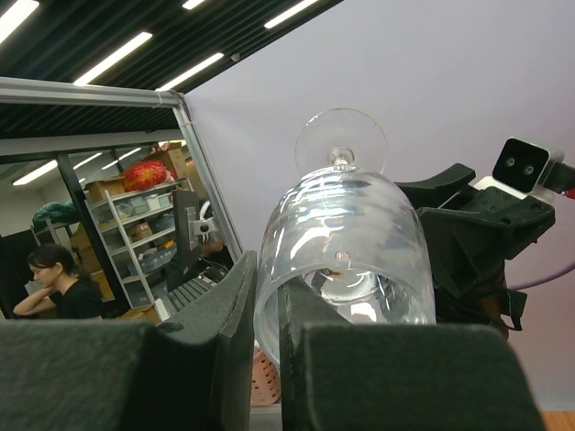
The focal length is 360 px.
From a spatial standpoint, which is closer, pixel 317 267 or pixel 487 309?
pixel 317 267

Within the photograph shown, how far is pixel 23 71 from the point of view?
253.4 centimetres

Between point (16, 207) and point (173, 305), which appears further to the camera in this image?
point (16, 207)

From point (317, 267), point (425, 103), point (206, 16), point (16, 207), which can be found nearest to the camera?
point (317, 267)

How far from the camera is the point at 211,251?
1.033m

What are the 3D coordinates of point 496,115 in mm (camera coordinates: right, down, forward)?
(405, -194, 687)

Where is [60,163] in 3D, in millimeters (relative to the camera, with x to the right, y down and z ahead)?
(-2591, -590, 4002)

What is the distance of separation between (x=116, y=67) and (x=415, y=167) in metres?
3.065

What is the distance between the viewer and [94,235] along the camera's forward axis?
4090 mm

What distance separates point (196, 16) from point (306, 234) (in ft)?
10.114

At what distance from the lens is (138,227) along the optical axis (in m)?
4.196

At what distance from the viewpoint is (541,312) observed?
748mm

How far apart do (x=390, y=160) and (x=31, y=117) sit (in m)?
3.774

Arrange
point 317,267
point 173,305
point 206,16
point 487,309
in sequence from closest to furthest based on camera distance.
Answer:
point 317,267, point 487,309, point 173,305, point 206,16

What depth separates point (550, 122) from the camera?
658 millimetres

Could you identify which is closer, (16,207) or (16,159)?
(16,159)

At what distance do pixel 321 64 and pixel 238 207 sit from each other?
0.414 m

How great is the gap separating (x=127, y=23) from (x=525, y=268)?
2.755 meters

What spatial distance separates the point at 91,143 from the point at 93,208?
0.784 metres

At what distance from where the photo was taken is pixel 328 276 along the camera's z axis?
0.148m

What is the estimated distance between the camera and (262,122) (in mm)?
876

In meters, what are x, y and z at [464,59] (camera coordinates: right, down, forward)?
(0.341, -0.302, 0.683)

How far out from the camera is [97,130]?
424.7cm
